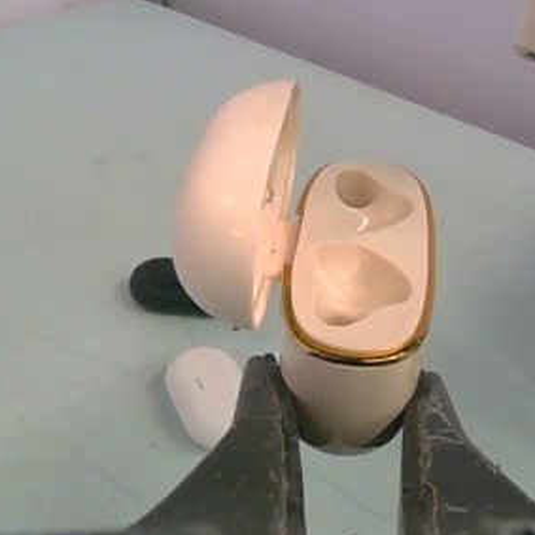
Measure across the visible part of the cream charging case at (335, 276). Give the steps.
Real size ≈ 4.8 cm
Edge pixels: (210, 122), (417, 377)
Apparent size = √((417 − 210)² + (377 − 122)²) = 328 px
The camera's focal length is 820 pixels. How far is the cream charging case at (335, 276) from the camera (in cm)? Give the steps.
Distance from the camera = focal length × real size ÷ apparent size = 820 × 4.8 ÷ 328 = 12.0 cm
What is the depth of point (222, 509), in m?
0.084
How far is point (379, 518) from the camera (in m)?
0.399
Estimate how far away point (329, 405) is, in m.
0.118
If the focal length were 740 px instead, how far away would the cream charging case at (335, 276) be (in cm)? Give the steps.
Distance from the camera = focal length × real size ÷ apparent size = 740 × 4.8 ÷ 328 = 10.8 cm
